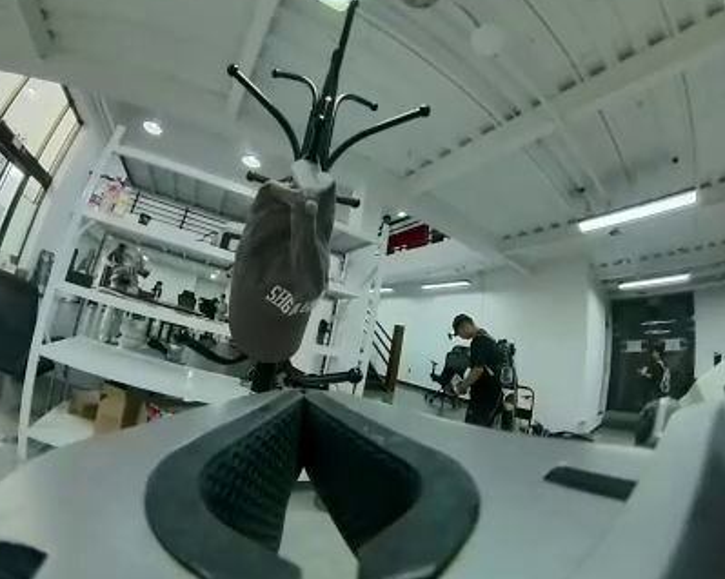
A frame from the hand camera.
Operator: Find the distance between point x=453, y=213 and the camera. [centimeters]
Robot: 321cm
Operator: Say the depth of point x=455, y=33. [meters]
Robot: 1.19m
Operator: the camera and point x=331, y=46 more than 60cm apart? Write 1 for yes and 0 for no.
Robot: 1
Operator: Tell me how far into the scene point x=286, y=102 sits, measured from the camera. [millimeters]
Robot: 1793mm
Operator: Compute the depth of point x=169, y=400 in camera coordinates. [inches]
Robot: 48in
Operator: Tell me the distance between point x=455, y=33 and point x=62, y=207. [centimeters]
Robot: 703cm
